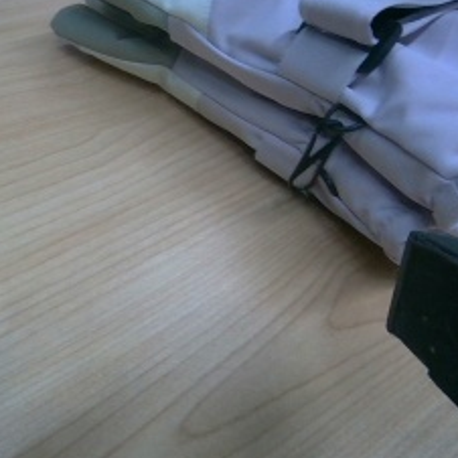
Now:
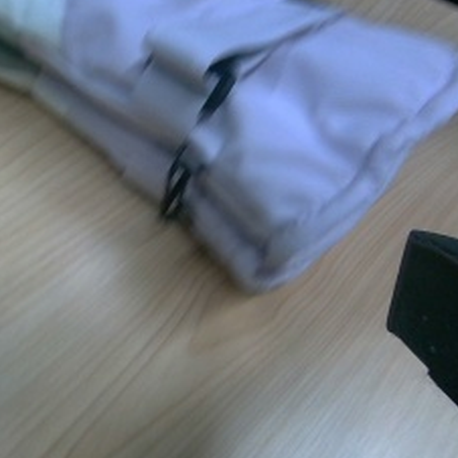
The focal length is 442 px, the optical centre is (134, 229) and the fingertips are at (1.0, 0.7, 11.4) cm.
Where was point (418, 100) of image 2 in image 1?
out of view
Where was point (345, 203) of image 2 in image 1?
out of view
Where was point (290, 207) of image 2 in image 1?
out of view
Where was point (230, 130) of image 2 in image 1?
[390, 87]
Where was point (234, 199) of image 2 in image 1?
[397, 150]
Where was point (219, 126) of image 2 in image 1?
[377, 85]
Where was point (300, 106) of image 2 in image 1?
out of view
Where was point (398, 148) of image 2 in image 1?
out of view
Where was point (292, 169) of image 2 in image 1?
out of view
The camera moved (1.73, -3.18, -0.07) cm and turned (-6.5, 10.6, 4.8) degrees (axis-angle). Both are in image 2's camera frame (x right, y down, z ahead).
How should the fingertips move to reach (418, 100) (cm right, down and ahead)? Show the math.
Match in image 1: out of view, so can't triangulate
Estimated depth ≈ 13.3 cm
Right of the camera ≈ 8.7 cm
Down from the camera ≈ -3.9 cm
Offset = (right, down, depth) − fingertips = (8.7, -3.9, 13.3) − (1.0, 0.7, 11.4) = (7.7, -4.6, 1.9) cm
Is that point where the fingertips would close? no
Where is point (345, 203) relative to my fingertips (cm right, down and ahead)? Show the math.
Match in image 1: out of view, so can't triangulate
Estimated depth ≈ 12.3 cm
Right of the camera = (x − centre x) × depth / focal length = (345 − 134) × 12.3 / 442 = 5.9 cm
Down from the camera = (y − centre y) × depth / focal length = (203 − 229) × 12.3 / 442 = -0.7 cm
Offset = (right, down, depth) − fingertips = (5.9, -0.7, 12.3) − (1.0, 0.7, 11.4) = (4.9, -1.4, 0.9) cm
Is that point where the fingertips would close? maybe
